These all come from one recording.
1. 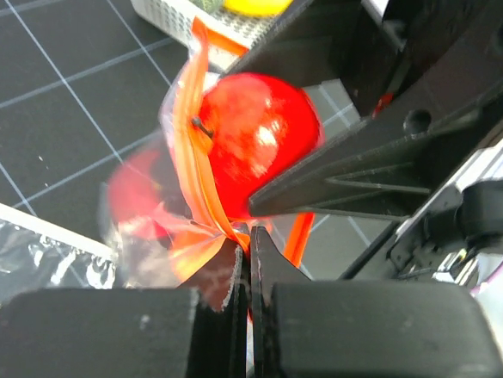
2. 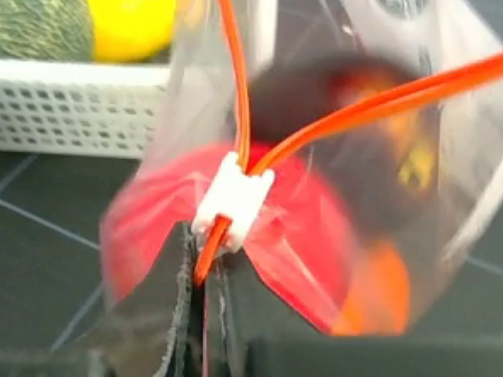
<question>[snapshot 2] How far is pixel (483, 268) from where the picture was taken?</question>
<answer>0.416 m, roughly.</answer>
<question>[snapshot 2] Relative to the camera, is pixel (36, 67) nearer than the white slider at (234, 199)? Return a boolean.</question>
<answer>false</answer>
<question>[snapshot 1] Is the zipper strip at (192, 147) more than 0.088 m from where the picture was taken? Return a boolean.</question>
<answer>true</answer>
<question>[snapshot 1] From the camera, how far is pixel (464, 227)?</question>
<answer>It's roughly 0.421 m from the lens.</answer>
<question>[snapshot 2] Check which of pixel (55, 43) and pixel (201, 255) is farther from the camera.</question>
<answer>The more distant is pixel (55, 43).</answer>
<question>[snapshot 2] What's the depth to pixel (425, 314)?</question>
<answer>It's about 0.391 m away.</answer>
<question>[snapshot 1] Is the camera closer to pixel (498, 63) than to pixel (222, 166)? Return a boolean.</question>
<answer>true</answer>
